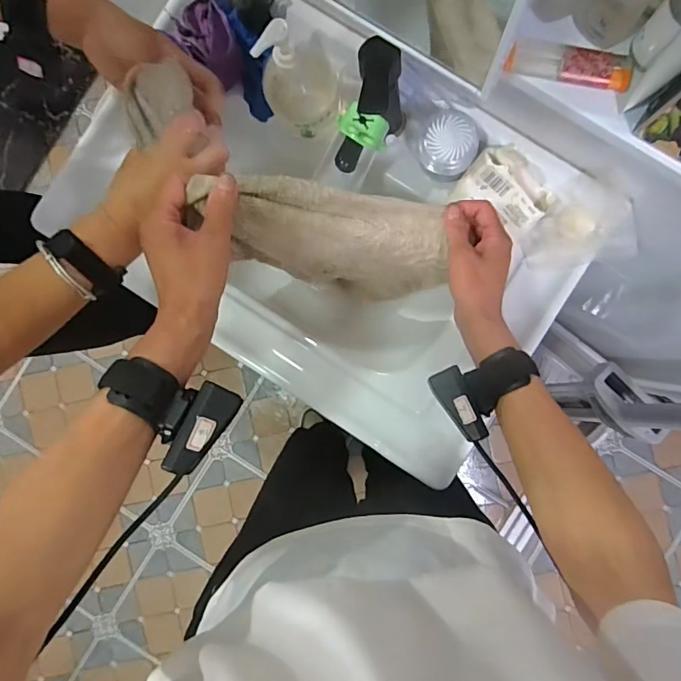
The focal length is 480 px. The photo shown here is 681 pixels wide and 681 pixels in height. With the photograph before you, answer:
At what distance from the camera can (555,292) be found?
55.2 cm

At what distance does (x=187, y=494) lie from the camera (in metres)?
1.398

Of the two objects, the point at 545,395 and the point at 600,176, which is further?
the point at 600,176

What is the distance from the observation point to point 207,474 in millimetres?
1398

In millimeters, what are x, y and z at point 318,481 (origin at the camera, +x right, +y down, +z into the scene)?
(-33, 229, 789)

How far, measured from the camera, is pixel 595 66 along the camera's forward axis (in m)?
0.305

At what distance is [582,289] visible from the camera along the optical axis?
1.271 m

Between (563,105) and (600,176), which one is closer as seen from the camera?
(563,105)

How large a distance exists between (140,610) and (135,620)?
3.4 cm

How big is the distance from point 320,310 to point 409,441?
0.218 m

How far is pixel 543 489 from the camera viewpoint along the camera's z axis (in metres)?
0.358

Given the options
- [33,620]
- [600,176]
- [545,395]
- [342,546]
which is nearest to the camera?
[33,620]

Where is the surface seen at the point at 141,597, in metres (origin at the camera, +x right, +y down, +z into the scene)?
(-0.554, 0.721, 1.399)

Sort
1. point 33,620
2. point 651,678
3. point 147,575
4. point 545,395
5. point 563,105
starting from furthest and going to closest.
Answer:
point 147,575
point 545,395
point 563,105
point 33,620
point 651,678

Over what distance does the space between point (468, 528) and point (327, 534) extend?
0.134 meters

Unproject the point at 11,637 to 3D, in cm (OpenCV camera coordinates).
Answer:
(-17.7, 16.1, 27.5)

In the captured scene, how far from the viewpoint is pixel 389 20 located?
61.8cm

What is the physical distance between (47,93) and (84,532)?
5.061 ft

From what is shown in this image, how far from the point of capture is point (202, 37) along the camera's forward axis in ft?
1.833

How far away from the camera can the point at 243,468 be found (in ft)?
4.506

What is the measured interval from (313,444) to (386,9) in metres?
0.671

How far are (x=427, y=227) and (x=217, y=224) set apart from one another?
0.205 metres

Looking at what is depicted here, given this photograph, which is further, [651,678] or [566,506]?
[566,506]
